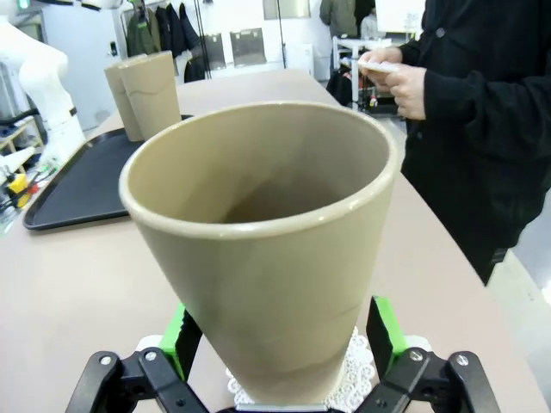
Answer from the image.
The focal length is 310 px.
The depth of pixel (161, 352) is 3.6 inches.
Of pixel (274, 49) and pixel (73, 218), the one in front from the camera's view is pixel (73, 218).
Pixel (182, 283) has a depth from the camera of 3.0 inches.
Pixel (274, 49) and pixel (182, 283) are 169.7 inches apart.
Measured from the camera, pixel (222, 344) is 3.9 inches away.
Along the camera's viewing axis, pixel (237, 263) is 2.5 inches out.
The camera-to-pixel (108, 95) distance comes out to 141.9 inches.
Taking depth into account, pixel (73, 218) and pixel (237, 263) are 14.7 inches apart.
